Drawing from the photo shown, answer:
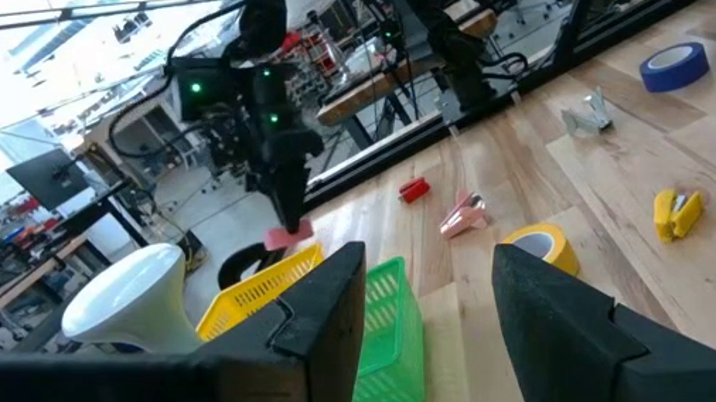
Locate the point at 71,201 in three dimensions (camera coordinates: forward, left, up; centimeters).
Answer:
(373.4, 222.0, -0.4)

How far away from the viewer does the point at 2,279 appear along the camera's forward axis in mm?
3450

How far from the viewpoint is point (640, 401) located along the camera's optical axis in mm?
53

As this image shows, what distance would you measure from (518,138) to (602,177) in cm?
19.5

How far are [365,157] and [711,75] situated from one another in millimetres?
544

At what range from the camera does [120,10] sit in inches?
172.43

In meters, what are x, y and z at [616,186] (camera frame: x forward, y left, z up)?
(0.395, -0.234, 0.013)

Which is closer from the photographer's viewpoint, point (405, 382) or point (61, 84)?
point (405, 382)

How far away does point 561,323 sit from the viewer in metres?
0.07

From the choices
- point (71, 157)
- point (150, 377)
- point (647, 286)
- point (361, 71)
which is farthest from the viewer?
point (71, 157)

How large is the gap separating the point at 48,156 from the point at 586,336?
4.40 metres

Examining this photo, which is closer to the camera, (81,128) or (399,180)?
(399,180)

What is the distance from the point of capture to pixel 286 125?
55.3 cm

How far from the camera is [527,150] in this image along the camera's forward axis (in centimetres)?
55.5

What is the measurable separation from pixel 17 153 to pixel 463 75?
15.031 ft

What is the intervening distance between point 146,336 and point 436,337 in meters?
0.22

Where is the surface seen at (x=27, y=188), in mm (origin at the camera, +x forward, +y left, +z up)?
(3593, 2450, 92)

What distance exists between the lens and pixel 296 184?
1.840 ft

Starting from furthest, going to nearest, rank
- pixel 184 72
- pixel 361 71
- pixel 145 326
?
pixel 361 71 > pixel 184 72 > pixel 145 326

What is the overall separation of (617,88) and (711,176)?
0.831ft

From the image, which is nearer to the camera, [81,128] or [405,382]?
[405,382]

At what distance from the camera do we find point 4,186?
12.304 ft

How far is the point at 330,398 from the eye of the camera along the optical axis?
0.07 meters
